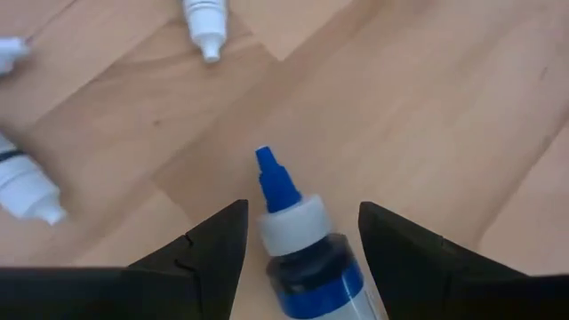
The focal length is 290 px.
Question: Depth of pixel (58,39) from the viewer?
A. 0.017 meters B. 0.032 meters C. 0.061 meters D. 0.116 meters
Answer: D.

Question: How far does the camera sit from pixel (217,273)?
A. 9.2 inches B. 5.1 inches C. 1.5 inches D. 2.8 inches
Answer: D.

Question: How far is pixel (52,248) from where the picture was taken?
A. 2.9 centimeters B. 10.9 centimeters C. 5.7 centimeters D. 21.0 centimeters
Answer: B.

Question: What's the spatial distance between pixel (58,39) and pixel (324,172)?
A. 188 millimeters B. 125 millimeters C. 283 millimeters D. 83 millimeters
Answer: B.

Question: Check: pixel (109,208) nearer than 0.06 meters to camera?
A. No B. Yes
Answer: A.

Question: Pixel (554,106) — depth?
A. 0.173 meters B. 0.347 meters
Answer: A.

